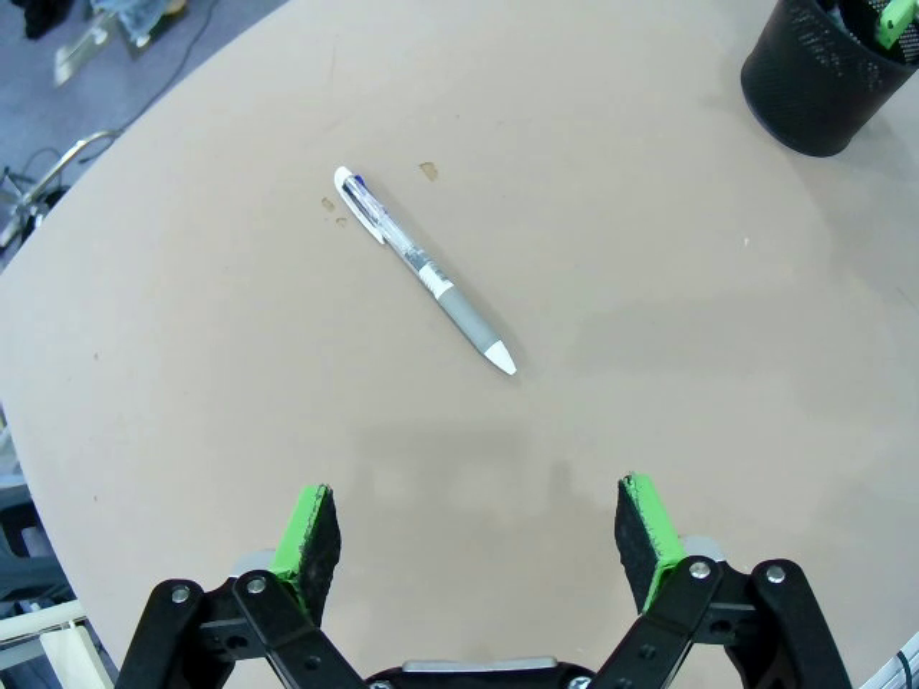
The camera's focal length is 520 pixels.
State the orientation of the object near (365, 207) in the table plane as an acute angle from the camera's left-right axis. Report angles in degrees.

approx. 50°

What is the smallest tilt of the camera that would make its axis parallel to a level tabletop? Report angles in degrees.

approx. 78°

